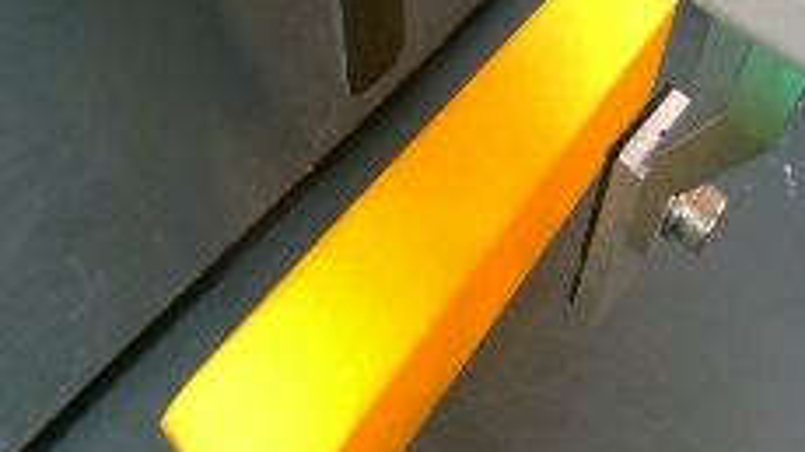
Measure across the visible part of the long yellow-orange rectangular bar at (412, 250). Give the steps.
Physical size ≈ 5.3 cm
Opposite edges: (352, 209), (499, 311)
Size in pixels = √((499 − 352)² + (311 − 209)²) = 179 px
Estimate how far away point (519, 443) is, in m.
0.164
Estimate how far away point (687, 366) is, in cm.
17.6
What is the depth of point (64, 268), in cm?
15.8
